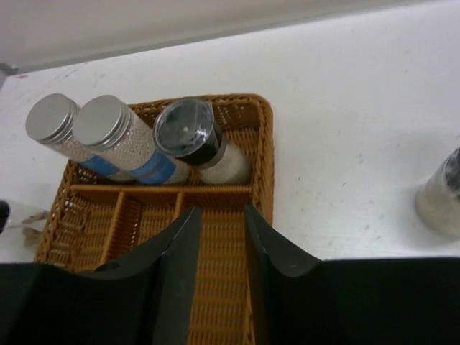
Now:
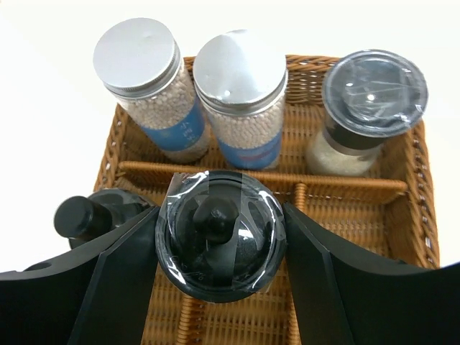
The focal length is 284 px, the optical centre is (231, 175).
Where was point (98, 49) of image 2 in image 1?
[30, 116]
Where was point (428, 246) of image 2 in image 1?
hidden
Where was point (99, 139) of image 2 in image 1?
hidden
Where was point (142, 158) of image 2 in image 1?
[96, 182]
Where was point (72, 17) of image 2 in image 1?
[68, 83]
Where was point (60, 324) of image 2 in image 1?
on the gripper
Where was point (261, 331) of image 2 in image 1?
hidden
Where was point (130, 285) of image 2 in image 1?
on the gripper
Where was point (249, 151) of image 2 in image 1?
[134, 171]
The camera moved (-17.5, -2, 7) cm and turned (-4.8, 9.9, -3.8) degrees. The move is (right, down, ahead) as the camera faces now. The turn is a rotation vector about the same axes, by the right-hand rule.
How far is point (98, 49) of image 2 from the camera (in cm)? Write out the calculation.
Match in image 1: (30, 116)
Lens distortion: small
With the camera's turn undone = (30, 116) rotated by (4.8, -9.9, 3.8) degrees = (-55, 61)
Shift in x = -55 - 98 = -153 px
Pixels from centre = -55 - 231 = -286 px
Depth = (focal length * move right - pixels from centre * move ahead) / shift = (284 * (-17.5) - (-286) * 7) / (-153) = (-4970 - (-2002)) / (-153) = -2968 / (-153) = 19.4 cm
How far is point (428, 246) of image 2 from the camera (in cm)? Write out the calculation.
Match in image 1: hidden, so can't triangulate
Depth by eye ≈ 21.6 cm
